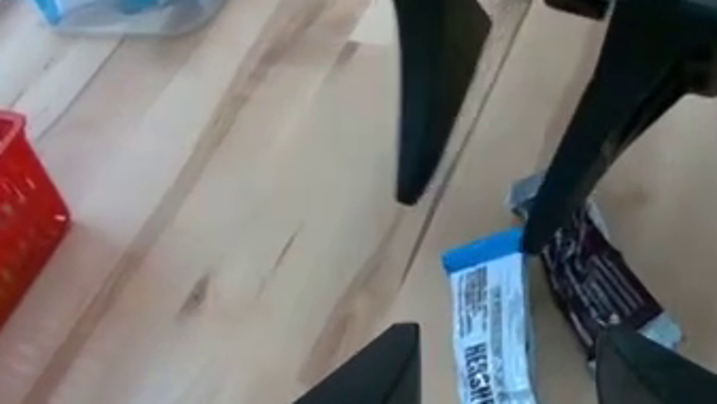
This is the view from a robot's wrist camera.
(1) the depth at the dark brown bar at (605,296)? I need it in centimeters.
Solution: about 22.0 cm
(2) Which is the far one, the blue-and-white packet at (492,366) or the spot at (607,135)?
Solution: the blue-and-white packet at (492,366)
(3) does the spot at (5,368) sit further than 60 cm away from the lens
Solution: no
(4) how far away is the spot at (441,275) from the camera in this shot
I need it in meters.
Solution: about 0.263 m
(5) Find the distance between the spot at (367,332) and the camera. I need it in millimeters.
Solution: about 257 mm
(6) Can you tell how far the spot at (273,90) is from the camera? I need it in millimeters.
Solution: about 358 mm
